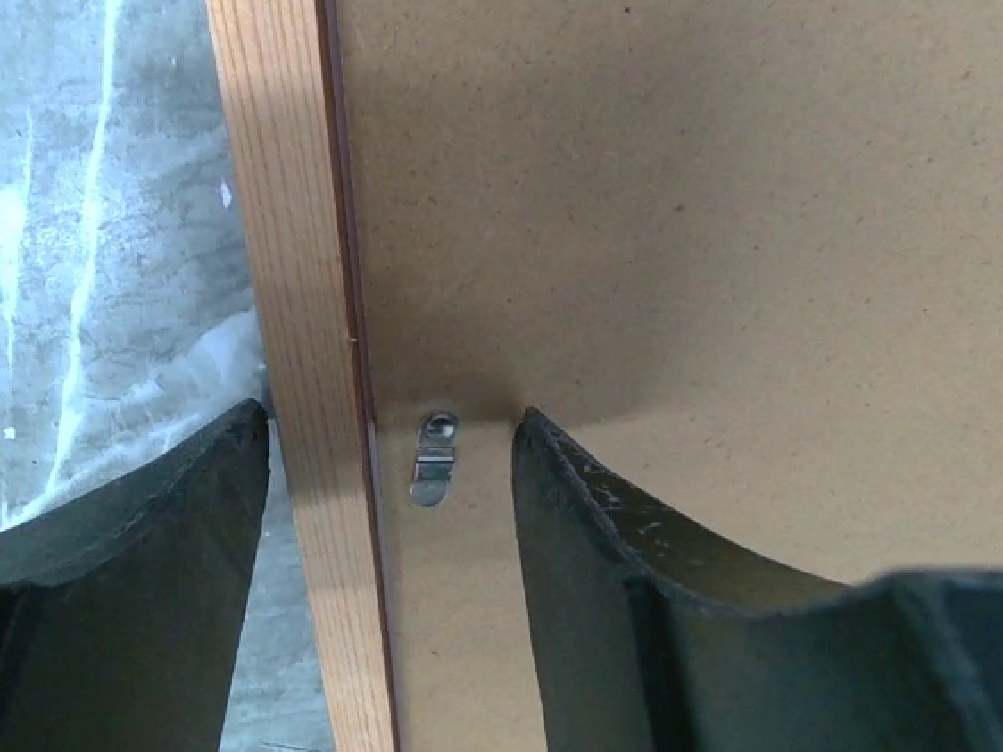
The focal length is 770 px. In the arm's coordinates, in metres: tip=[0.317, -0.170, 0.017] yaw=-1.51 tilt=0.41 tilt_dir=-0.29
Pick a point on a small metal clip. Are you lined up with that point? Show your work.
Small metal clip: pixel (441, 426)
Where the gripper would land: (388, 413)
Error right in the picture ≈ 0.011 m
Error up in the picture ≈ -0.003 m
Picture right, in the arm's axes = (cos(yaw), sin(yaw)) = (cos(-1.51), sin(-1.51)) = (0.061, -0.998)
Picture up, in the arm's axes = (-sin(yaw), cos(yaw)) = (0.998, 0.061)
Move = error right × picture right + error up × picture up = 0.011 × (0.061, -0.998) + (-0.003) × (0.998, 0.061) = (-0.002, -0.011) m
Goal = tip + move = (0.317, -0.170) + (-0.002, -0.011) = (0.315, -0.181) m
Length of the move = √((-0.002)² + (-0.011)²) = 0.011 m
Lined up (within 0.02 m)? 0.011 < 0.02, so yes
